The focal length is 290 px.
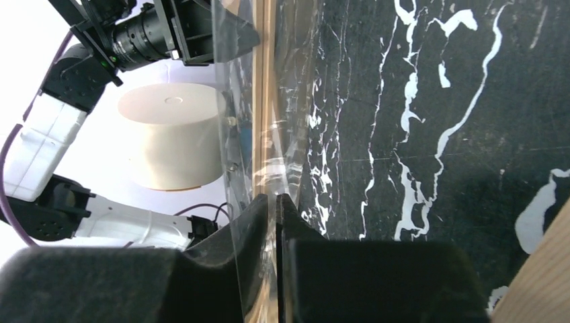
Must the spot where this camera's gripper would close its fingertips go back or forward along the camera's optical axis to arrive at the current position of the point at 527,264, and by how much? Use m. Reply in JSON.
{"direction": "back", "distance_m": 0.058}

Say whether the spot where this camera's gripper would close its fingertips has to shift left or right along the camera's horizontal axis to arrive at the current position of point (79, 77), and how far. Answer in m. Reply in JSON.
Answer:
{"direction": "left", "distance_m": 0.255}

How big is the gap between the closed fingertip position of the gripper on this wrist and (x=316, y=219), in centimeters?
14.0

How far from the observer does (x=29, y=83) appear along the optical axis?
2.176ft

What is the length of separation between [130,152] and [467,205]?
0.652 m

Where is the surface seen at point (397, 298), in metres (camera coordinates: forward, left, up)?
(0.030, -0.012, -0.014)

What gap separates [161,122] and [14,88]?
387 millimetres

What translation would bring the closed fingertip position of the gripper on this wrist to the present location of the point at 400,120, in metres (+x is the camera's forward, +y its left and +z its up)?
(0.002, -0.068, 0.040)

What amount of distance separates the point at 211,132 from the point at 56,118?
30.1 cm

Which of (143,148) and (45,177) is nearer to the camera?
(45,177)

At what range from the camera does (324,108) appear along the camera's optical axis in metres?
0.234

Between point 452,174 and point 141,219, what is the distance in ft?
1.829

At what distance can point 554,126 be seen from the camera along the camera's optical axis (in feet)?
0.286

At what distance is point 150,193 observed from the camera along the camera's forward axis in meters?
0.874

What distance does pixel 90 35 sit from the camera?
0.347 meters

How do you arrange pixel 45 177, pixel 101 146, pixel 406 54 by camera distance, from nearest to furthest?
pixel 406 54, pixel 45 177, pixel 101 146

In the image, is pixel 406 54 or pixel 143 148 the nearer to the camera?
pixel 406 54

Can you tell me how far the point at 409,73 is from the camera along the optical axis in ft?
0.462

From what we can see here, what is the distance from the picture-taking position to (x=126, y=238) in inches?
21.20

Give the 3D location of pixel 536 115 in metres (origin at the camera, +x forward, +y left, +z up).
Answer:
(0.091, -0.079, 0.016)

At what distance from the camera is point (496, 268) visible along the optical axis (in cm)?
11.0

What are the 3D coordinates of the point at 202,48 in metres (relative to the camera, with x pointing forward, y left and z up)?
(0.328, 0.093, 0.130)

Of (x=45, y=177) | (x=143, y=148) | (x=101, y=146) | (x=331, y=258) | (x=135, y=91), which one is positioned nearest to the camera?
(x=331, y=258)

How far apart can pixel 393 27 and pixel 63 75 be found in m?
0.400

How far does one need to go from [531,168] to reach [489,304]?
0.058 metres

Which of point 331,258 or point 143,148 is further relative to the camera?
point 143,148

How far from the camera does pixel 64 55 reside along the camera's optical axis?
365 mm
